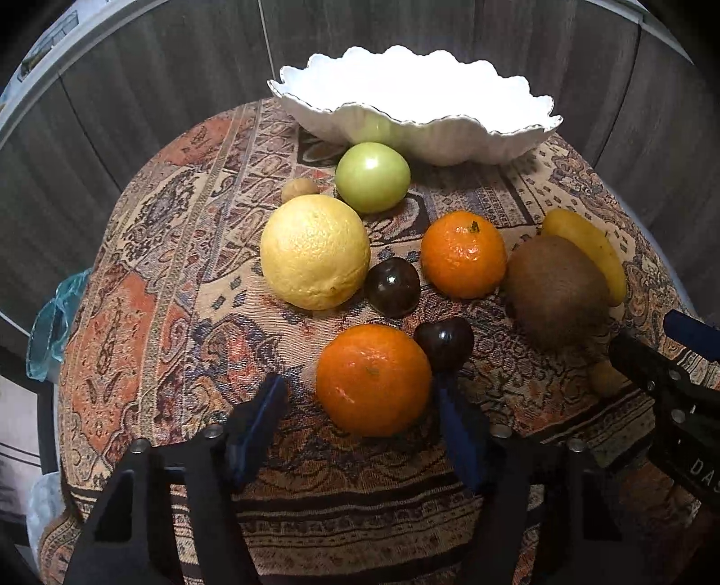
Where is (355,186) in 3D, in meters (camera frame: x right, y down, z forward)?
(0.000, -0.071, 0.154)

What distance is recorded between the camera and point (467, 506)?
0.092m

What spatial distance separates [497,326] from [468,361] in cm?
2.7

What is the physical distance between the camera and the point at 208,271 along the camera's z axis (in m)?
0.162

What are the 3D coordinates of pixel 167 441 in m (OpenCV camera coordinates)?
(-0.102, 0.073, 0.110)

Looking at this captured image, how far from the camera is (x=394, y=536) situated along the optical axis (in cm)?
8.8

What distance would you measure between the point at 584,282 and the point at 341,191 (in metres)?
0.146

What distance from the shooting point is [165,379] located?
0.127 metres

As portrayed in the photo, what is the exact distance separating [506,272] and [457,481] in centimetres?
10.6

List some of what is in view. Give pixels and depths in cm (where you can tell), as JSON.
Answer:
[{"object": "white scalloped bowl", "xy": [405, 135], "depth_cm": 15.1}, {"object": "big lemon", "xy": [315, 252], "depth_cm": 11.0}, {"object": "walnut", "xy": [300, 189]}, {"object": "blue-green plastic bag", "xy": [54, 324]}, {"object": "green apple", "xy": [372, 177], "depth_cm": 15.1}]

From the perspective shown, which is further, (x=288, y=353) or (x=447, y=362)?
(x=288, y=353)

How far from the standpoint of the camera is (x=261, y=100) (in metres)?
0.322

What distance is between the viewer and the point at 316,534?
88 mm

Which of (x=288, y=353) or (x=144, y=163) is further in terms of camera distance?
(x=144, y=163)

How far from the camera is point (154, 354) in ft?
0.440

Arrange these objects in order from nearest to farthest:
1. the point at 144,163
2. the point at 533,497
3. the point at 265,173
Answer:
the point at 533,497 → the point at 265,173 → the point at 144,163

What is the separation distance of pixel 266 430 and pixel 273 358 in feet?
0.165

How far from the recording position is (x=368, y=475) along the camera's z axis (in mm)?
103
